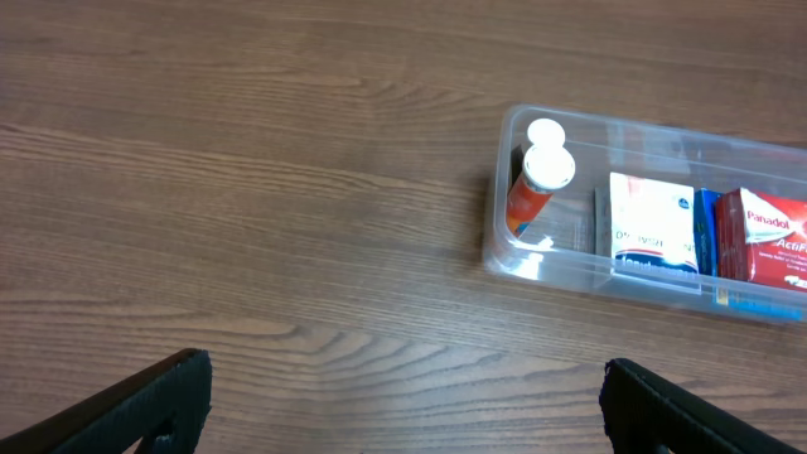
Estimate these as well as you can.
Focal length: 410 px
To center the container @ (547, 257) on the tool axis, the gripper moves 10.7 centimeters right and 8.3 centimeters down.
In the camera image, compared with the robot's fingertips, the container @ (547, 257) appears higher.
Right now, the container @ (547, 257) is 23.8 centimeters from the gripper tips.
